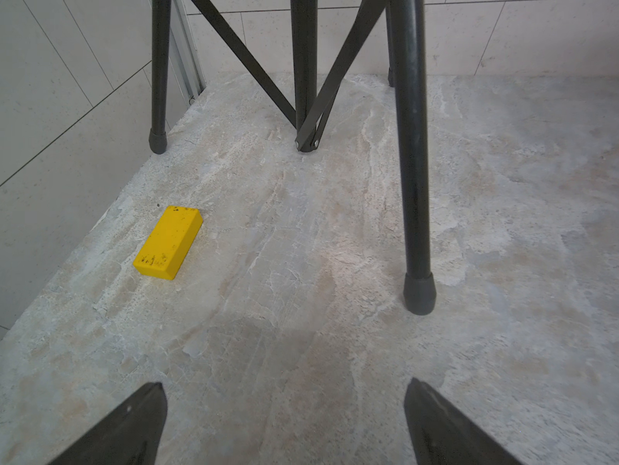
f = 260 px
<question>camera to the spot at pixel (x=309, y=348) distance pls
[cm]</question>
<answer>about 16.2 centimeters</answer>
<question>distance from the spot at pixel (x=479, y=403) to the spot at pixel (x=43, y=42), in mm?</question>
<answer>about 428 millimeters</answer>
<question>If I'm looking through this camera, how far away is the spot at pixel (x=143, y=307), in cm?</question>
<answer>about 17.9 centimeters</answer>
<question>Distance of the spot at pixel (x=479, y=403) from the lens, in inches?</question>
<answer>about 5.7 inches</answer>
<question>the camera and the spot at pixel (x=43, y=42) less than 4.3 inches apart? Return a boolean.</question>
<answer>false</answer>
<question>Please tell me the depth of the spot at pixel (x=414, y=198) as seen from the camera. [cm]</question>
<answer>about 14.6 centimeters</answer>
